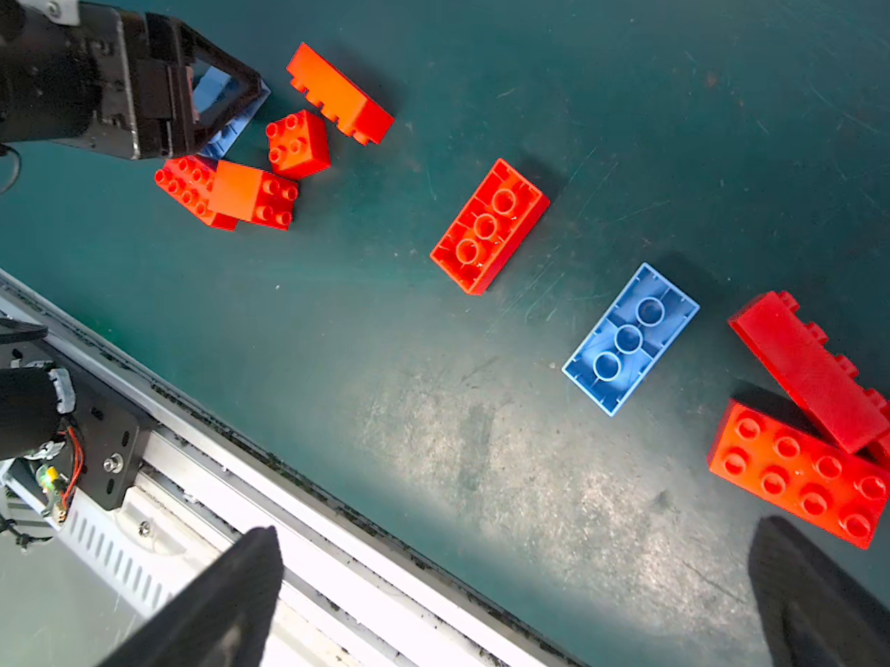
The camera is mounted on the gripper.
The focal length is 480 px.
Question: Which way across the photo must the red lego seen at (492,224) be dragged so that it reaches the blue brick seen at (639,327)? Choose right or left.
[A] right [B] left
Answer: A

Question: If the robot picked up the red lego seen at (492,224) and carried it over to the blue brick seen at (639,327), would it move up or down in the image?
[A] down [B] up
Answer: A

